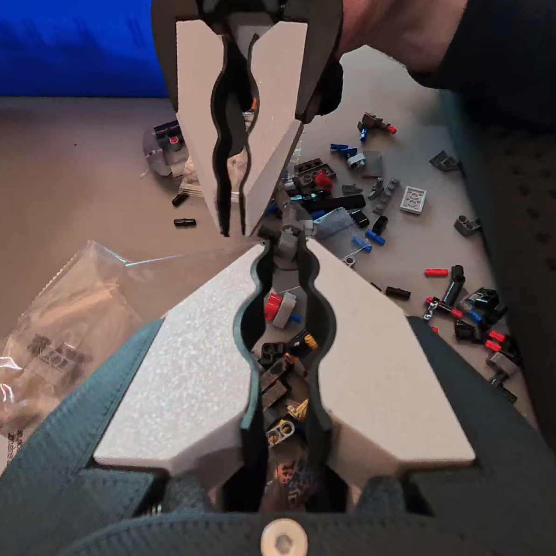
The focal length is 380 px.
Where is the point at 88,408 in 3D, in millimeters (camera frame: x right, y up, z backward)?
(-36, -25, -72)

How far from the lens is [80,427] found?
6.9 cm

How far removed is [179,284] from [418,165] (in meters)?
0.222

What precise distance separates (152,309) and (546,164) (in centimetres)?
31.3

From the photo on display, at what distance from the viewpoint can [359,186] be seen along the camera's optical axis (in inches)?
12.36

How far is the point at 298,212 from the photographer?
171 mm

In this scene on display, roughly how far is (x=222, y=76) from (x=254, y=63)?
17 millimetres

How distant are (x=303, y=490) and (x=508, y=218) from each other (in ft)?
0.724

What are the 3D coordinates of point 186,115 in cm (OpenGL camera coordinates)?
(-4.5, 8.1, -19.0)

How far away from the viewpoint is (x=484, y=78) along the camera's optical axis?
28.2 centimetres

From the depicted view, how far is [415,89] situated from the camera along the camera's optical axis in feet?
1.256

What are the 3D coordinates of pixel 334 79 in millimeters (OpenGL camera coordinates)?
(31, 107, -203)

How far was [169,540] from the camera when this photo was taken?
49 millimetres

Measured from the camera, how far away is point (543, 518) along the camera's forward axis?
54 millimetres

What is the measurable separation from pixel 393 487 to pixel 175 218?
27.7 centimetres

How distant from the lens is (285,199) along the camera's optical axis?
9.11 inches

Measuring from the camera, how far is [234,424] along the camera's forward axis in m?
0.069
